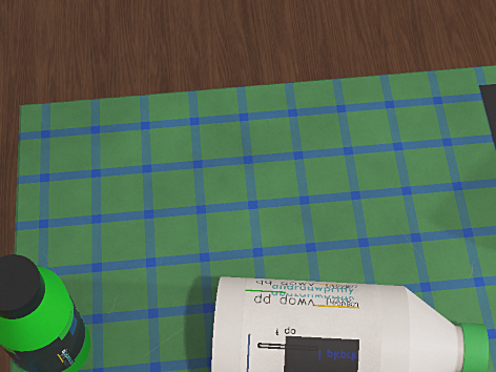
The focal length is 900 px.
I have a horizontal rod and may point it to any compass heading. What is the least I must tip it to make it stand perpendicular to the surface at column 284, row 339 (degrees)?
Around 73 deg
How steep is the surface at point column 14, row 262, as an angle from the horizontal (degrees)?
Around 0 deg
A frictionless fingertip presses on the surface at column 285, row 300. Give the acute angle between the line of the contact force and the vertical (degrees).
Around 22 deg
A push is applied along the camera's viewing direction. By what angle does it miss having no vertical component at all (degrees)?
Around 62 deg
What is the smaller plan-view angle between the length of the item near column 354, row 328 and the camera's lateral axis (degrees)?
Around 4 deg
